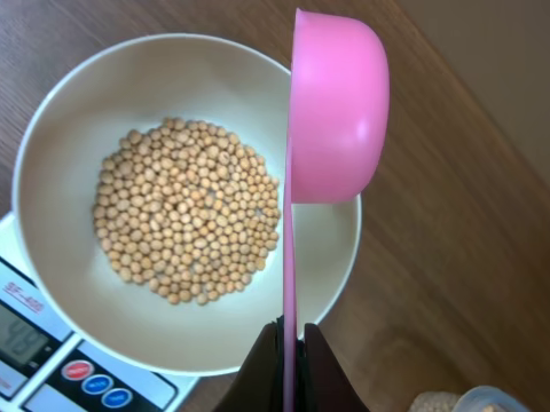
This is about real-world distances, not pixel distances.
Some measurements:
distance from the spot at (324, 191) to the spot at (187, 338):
11.9 centimetres
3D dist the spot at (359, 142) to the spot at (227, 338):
13.4 centimetres
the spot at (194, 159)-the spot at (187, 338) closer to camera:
the spot at (187, 338)
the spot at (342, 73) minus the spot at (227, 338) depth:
-8.7 centimetres
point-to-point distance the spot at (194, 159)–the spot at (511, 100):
37.8 centimetres
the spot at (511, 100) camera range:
41.2 centimetres
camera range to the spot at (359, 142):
11.8 centimetres
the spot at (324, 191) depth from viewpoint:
13.2 centimetres
